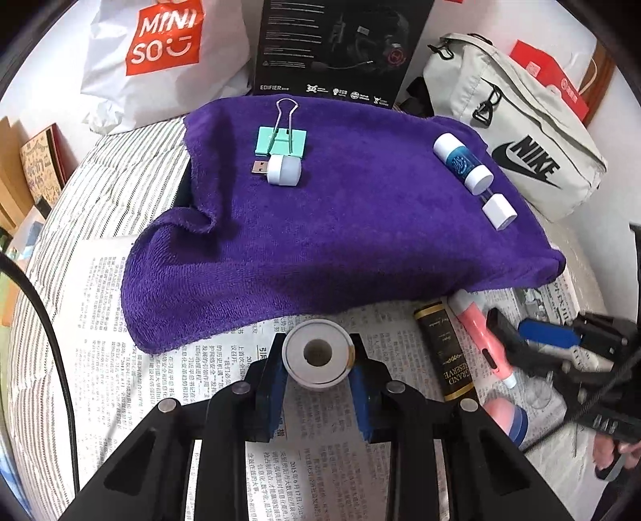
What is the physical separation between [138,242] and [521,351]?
238 millimetres

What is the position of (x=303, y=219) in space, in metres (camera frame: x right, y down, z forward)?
(-0.009, -0.040, 0.163)

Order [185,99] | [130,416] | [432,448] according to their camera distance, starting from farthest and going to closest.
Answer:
1. [185,99]
2. [130,416]
3. [432,448]

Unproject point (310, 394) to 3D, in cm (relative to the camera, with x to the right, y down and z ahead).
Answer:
(-0.3, 6.0, 11.7)

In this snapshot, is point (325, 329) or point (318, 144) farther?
point (318, 144)

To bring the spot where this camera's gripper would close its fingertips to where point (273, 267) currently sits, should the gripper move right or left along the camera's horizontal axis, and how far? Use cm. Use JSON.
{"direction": "left", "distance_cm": 1.9}

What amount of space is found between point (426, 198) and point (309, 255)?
0.129 m

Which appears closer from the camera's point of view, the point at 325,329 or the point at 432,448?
the point at 432,448

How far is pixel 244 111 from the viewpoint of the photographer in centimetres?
19.3

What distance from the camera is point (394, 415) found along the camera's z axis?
6.8cm

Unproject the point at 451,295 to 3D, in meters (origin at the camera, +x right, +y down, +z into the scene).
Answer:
(0.092, 0.012, 0.150)

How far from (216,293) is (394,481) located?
0.317ft

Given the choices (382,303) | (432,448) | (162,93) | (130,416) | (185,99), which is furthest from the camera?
(185,99)

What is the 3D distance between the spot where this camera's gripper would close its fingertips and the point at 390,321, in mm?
48

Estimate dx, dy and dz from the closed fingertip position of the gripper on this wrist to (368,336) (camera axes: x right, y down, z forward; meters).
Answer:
(0.030, -0.002, 0.006)

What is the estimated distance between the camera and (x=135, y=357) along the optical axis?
0.105m

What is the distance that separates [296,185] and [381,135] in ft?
0.460

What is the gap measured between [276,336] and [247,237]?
69mm

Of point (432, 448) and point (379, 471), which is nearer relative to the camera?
point (432, 448)

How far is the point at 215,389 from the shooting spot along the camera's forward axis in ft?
0.358

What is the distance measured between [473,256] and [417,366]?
111 mm

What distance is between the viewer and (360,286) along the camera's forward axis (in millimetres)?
125

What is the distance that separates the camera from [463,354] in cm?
12.9

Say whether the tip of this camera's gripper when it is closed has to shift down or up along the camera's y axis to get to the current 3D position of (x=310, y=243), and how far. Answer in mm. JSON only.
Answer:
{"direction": "up", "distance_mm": 57}

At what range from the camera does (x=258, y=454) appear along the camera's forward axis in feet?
0.314

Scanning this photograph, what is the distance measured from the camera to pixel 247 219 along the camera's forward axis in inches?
6.15

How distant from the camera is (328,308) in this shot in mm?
134
